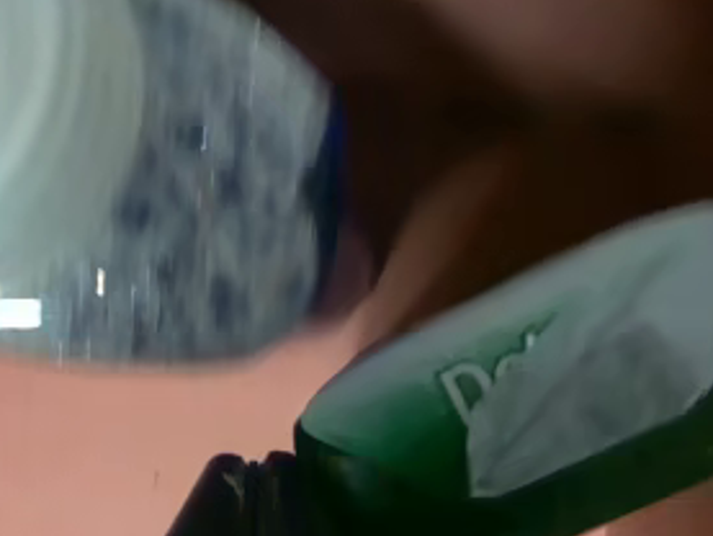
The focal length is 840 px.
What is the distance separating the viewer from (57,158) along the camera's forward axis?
0.219 feet

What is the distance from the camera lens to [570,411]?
0.093 meters

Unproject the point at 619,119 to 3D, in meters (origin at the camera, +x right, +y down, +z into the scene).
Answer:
(0.052, -0.030, 0.173)

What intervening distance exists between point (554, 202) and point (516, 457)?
0.099m

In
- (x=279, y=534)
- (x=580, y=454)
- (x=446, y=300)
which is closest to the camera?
(x=279, y=534)

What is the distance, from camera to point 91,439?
0.603 ft

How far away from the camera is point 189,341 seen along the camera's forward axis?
8.6 centimetres

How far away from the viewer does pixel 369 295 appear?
7.19 inches

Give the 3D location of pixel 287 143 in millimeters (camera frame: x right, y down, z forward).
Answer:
(-7, -13, 84)

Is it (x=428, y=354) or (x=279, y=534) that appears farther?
(x=428, y=354)

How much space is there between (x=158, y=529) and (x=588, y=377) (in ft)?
0.395

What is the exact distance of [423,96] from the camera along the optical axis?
0.581ft

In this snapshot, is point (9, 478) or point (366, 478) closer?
point (366, 478)

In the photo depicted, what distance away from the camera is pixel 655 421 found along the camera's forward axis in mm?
94

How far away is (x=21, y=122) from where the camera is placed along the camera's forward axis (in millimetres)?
63

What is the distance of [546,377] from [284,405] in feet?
0.320

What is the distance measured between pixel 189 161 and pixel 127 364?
0.022m

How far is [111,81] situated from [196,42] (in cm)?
1.3

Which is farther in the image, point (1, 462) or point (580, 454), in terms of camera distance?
point (1, 462)

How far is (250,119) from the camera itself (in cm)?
8.2

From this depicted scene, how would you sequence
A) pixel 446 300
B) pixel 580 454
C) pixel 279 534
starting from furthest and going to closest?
1. pixel 446 300
2. pixel 580 454
3. pixel 279 534

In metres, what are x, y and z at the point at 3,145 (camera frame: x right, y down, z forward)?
(-0.028, -0.010, 0.063)

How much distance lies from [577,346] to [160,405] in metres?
0.114
